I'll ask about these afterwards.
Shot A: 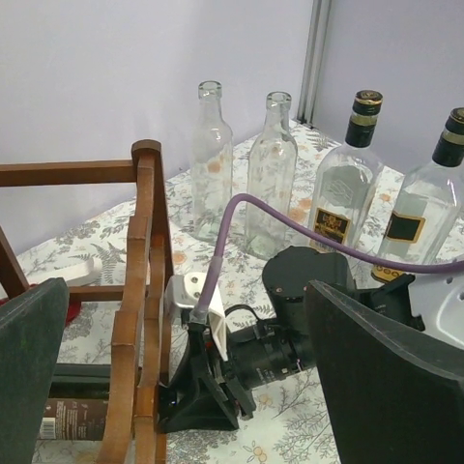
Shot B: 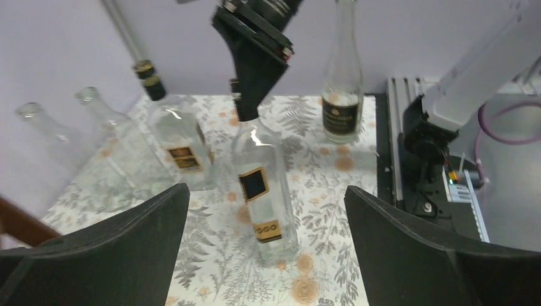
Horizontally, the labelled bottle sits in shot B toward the left.
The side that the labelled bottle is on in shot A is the right.
